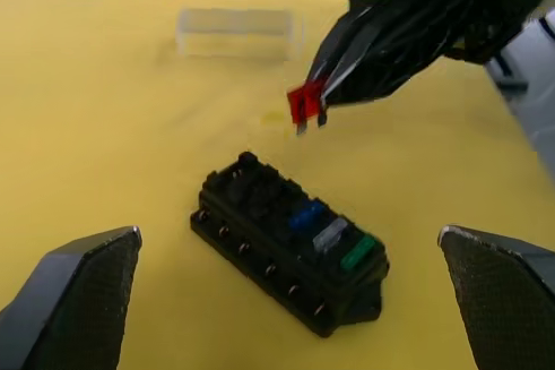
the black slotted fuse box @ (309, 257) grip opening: 1.9 inches.
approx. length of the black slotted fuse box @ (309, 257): 3.9 inches.
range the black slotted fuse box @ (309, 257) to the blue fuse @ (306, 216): 0.8 inches.
